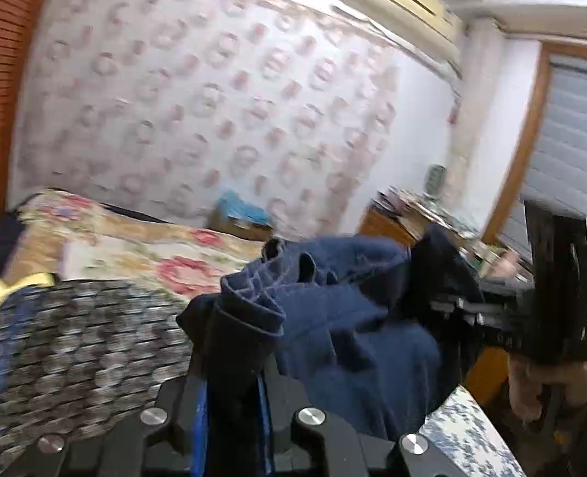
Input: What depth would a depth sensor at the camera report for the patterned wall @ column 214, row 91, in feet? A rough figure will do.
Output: 6 feet.
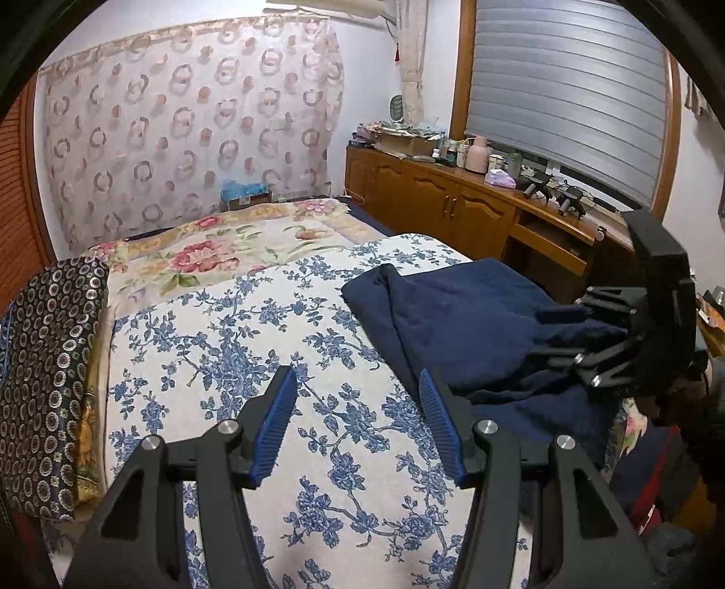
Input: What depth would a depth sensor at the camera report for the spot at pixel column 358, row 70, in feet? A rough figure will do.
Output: 5 feet.
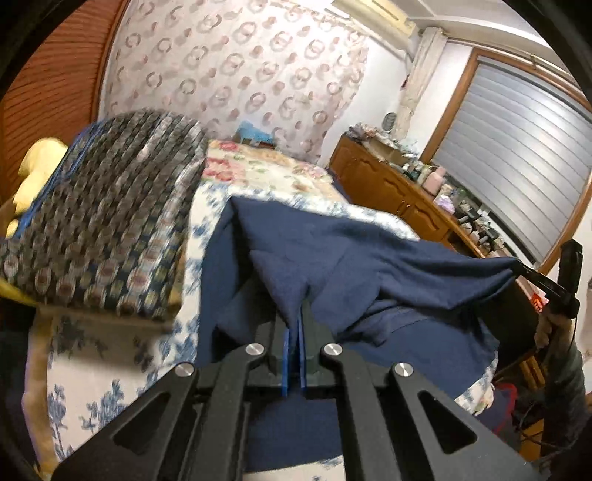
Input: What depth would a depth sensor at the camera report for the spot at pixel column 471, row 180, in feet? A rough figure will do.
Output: 5 feet.
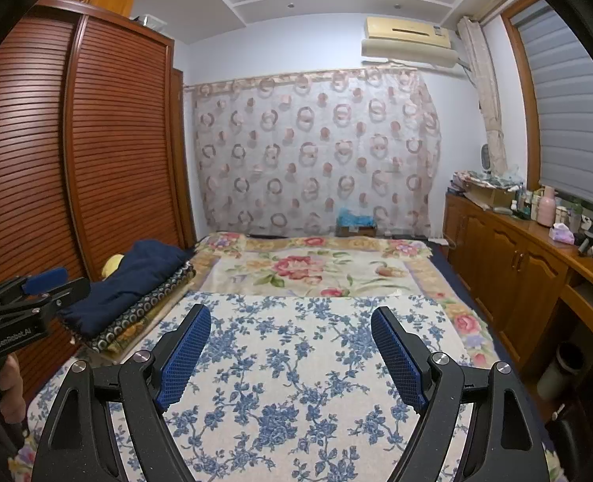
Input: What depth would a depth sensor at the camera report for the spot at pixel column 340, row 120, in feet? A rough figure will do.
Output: 6 feet.
